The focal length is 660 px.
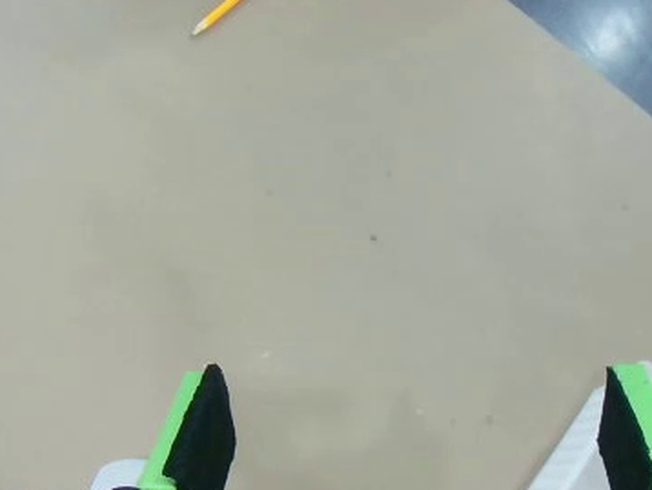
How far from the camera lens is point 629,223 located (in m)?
0.496

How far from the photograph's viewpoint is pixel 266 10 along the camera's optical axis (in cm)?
52.2

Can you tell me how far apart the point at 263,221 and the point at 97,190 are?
0.126m

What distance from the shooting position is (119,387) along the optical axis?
0.431m

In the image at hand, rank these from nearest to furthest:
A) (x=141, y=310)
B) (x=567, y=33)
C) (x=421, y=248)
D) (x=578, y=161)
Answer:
(x=141, y=310) → (x=421, y=248) → (x=578, y=161) → (x=567, y=33)

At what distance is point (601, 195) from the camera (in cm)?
50.2

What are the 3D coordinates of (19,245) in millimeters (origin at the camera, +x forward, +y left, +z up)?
(450, 226, -3)

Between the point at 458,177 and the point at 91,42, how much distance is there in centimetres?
31.5

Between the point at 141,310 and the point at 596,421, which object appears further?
the point at 141,310

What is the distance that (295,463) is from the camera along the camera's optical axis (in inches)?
16.81

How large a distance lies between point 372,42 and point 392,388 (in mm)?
275

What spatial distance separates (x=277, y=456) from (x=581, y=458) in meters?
0.196

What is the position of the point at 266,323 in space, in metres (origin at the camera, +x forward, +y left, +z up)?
(0.452, 0.041, -0.054)

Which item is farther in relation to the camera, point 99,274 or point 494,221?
point 494,221

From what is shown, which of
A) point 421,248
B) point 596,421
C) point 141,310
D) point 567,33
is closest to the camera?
point 596,421

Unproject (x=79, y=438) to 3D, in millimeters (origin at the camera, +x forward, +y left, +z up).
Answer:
(418, 171, -131)

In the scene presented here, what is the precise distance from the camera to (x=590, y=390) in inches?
17.93

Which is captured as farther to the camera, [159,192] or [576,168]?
[576,168]

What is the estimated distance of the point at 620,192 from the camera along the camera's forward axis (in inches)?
19.84

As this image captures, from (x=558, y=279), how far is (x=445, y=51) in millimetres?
209

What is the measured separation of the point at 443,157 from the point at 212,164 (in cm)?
17.6

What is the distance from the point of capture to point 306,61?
51.2cm

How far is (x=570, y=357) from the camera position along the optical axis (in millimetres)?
462
